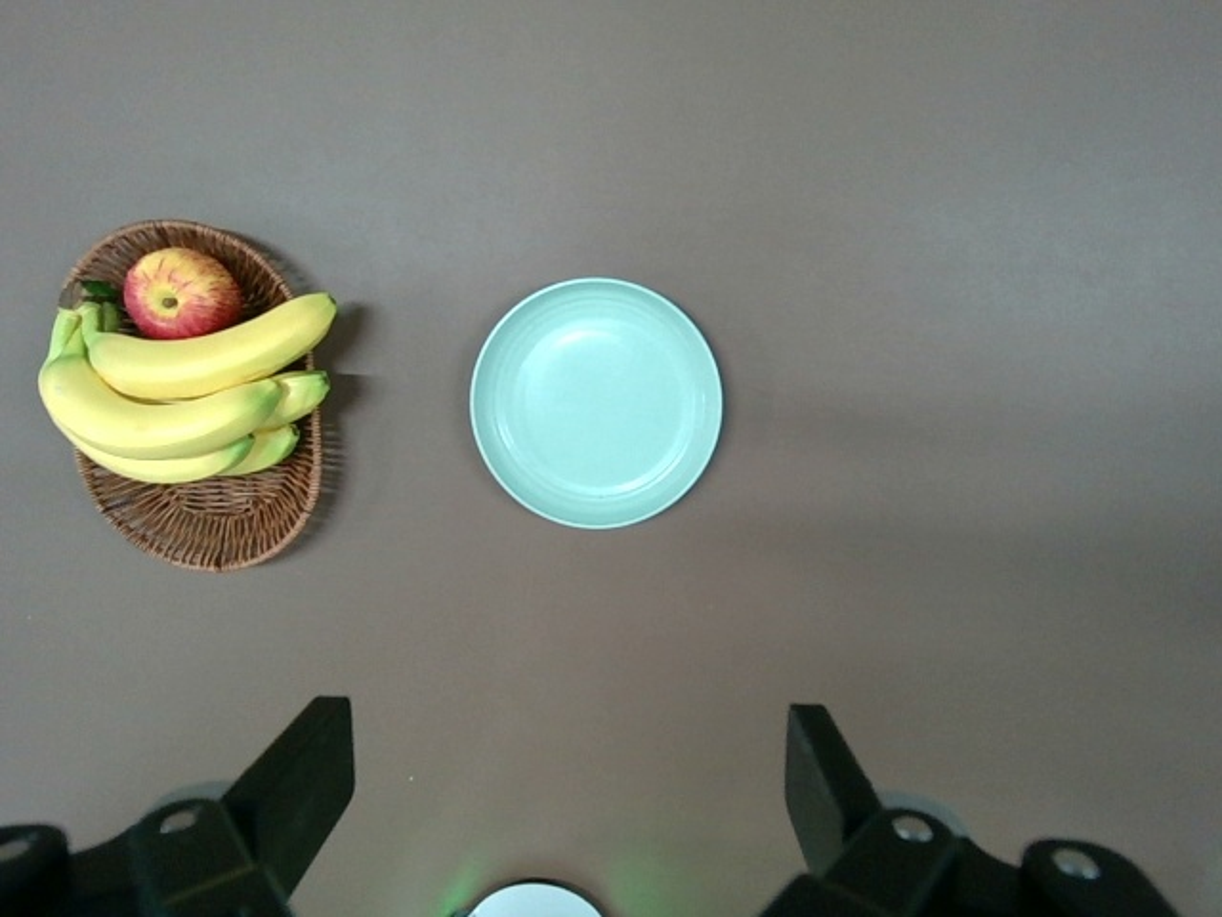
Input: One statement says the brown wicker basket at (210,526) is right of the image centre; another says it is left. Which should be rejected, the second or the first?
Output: the first
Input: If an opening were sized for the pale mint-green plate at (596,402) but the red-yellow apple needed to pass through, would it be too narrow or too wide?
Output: too wide
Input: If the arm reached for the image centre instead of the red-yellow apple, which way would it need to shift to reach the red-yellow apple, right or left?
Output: left
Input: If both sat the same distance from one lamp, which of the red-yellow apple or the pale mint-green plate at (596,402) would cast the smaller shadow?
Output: the red-yellow apple
